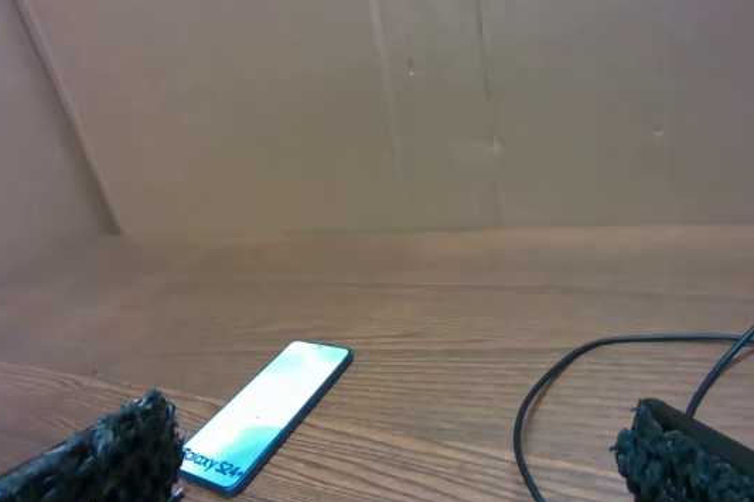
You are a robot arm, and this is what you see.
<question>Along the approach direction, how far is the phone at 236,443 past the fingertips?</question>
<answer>The remaining forward travel before the fingers are even with the phone at 236,443 is 184 millimetres.</answer>
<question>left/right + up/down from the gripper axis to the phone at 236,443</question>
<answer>The sideways and vertical offset from the gripper's axis to the phone at 236,443 is 134 millimetres left and 207 millimetres down.</answer>
